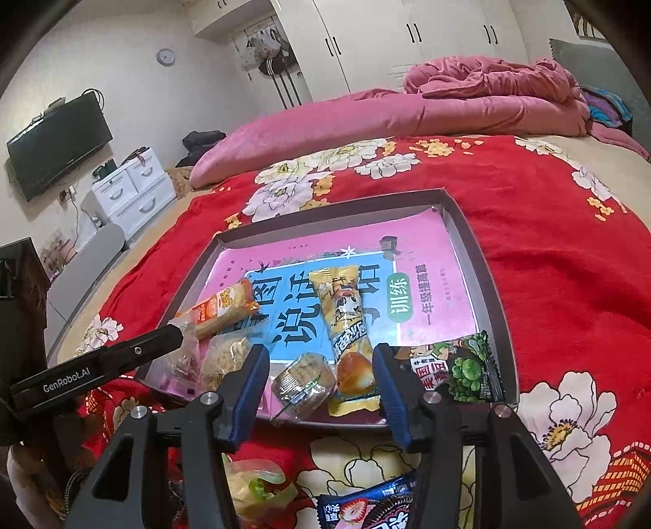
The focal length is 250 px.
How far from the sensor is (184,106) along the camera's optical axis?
1.711 metres

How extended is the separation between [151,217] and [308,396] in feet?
5.454

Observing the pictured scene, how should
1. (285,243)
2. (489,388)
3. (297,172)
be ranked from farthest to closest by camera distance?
(297,172) → (285,243) → (489,388)

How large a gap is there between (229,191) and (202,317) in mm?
408

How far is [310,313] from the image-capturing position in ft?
0.701

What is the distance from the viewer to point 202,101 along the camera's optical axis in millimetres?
1898

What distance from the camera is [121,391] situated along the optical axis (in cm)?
19.1

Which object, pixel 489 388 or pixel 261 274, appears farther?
pixel 261 274

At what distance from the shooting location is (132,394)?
0.190m

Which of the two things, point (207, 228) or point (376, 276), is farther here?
point (207, 228)

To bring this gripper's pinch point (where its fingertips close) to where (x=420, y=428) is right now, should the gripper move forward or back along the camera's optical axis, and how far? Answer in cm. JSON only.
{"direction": "back", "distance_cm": 6.6}

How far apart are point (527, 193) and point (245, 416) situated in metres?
0.342

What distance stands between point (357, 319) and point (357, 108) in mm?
636

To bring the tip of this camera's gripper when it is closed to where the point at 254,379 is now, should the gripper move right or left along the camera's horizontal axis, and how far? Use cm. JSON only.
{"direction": "left", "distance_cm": 2.8}

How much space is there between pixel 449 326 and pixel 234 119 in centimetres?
324.6

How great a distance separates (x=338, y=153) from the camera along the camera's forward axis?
18.69 inches

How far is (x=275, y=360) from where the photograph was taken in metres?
0.191

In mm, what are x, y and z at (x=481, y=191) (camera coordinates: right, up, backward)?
(191, 113, -240)

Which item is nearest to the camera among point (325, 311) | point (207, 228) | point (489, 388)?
point (489, 388)

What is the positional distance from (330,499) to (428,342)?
12.0cm

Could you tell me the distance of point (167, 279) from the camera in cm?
34.3

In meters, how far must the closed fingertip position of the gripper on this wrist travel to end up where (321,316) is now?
0.079

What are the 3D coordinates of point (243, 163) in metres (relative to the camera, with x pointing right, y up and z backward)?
(-0.231, 0.351, -0.636)

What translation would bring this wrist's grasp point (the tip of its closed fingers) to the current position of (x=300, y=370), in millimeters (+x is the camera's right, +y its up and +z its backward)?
(-13, -11, -5)

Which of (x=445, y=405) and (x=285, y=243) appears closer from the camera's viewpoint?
(x=445, y=405)

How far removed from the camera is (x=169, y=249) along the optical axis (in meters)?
0.425

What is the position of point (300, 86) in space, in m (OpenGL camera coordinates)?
(-0.285, 2.515, -2.430)
